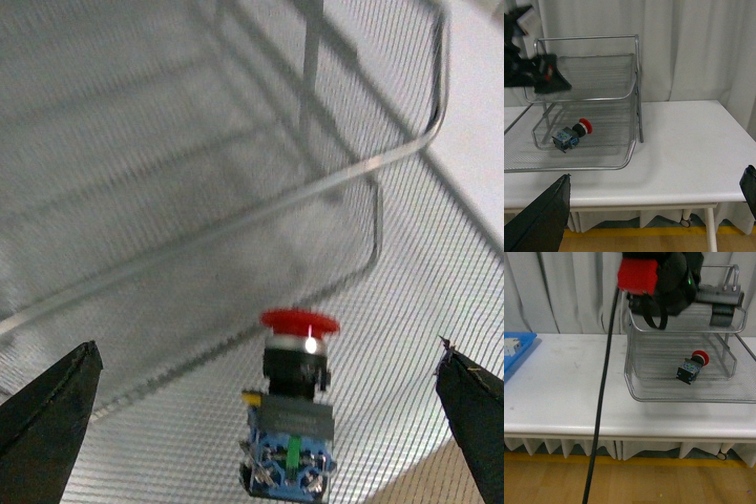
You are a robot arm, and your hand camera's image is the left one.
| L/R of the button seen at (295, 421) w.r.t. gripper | right |
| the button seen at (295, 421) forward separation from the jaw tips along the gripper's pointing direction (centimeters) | 3 |
